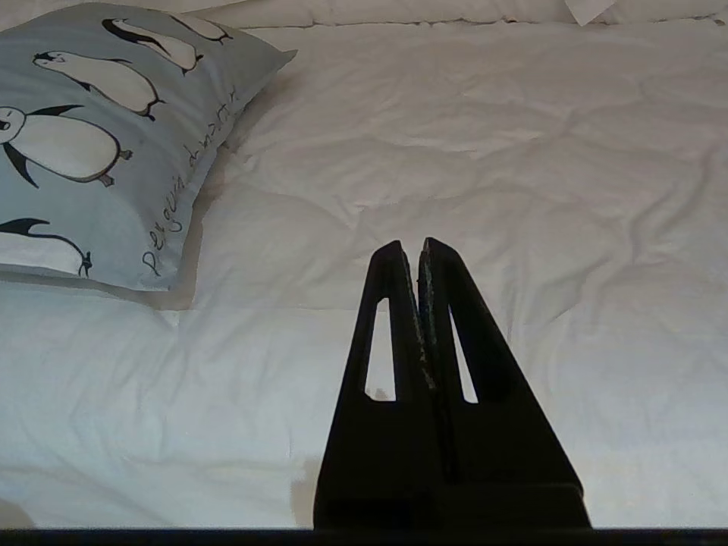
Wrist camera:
How far off is the pillow at column 45, row 136 from whoever took this picture, in inches?

about 17.0 inches

What distance separates pixel column 317, row 343 from the camera, in inches?

about 16.6 inches

Distance from pixel column 79, row 329 to pixel column 317, row 343, in inches?

about 8.4 inches

What is the distance between the camera and pixel column 19, row 92, in inches?

about 18.0 inches

Where along the depth axis is pixel column 86, row 139, counting from the camera, in inches?

about 17.3 inches

How far is pixel column 42, row 415 from where the picture was taken, in inches?

about 15.6 inches

How much distance lies between pixel column 86, row 139 and the pillow at column 45, row 136, point to point, in inches?

about 1.2 inches

Distance of pixel column 296, row 300 from the lens, in inches?

about 18.0 inches

